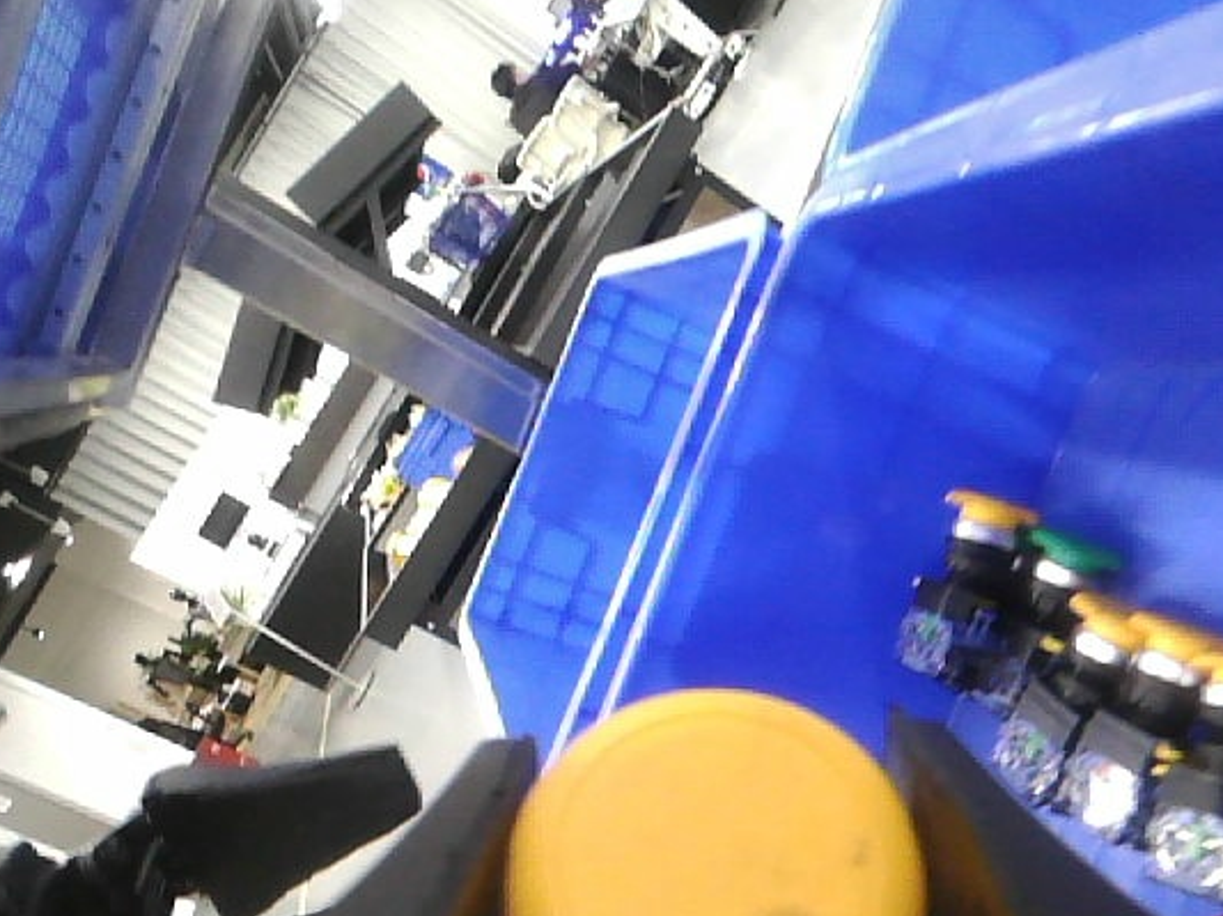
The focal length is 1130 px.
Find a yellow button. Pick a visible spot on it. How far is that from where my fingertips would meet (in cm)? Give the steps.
Where the fingertips would meet: pixel (719, 813), depth ≈ 11.7 cm
Yellow button: pixel (714, 882), depth ≈ 9.6 cm
Ahead = object depth - fingertip depth = 9.6 - 11.7 = -2.1 cm
Right of the fingertips ≈ -0.1 cm
Down from the fingertips ≈ 0.0 cm
Total distance = sqrt(ahead^2 + right^2 + down^2) = sqrt((-2.1)^2 + (-0.1)^2 + 0.0^2) = 2.1 cm
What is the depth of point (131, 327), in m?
0.835
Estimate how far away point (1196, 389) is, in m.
0.455
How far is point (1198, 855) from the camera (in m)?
0.350
